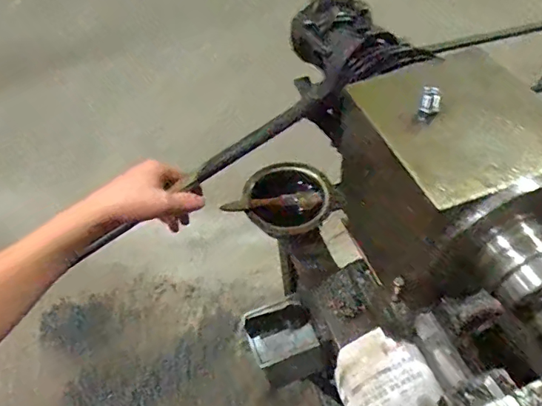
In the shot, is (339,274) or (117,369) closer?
(339,274)

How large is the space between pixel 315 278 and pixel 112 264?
950mm

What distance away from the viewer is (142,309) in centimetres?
150.9

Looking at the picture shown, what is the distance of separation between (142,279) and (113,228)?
1.105 metres

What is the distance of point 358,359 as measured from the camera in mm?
604

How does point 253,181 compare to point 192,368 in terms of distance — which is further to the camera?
point 192,368

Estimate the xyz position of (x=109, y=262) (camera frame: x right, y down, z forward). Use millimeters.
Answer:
(-494, 183, 1462)

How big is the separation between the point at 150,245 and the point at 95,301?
0.777 feet

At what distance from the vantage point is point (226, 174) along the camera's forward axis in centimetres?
148.8

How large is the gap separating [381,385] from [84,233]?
38.1 centimetres

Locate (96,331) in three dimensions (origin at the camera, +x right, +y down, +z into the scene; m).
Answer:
(-0.522, 0.385, 1.428)

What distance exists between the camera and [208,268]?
5.657ft

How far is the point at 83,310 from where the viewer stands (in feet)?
4.740

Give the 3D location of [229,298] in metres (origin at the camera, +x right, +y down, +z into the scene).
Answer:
(-0.130, 0.304, 1.514)

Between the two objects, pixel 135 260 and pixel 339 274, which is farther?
pixel 135 260

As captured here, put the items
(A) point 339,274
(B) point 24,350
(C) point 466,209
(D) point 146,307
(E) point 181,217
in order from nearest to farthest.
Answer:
1. (C) point 466,209
2. (E) point 181,217
3. (A) point 339,274
4. (B) point 24,350
5. (D) point 146,307

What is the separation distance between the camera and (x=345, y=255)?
0.701 m

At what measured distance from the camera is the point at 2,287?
1.490 ft

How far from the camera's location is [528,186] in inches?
14.89

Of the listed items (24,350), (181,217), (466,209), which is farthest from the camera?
(24,350)

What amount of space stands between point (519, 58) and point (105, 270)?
4.093ft

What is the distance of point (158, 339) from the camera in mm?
1436

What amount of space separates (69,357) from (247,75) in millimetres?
1201
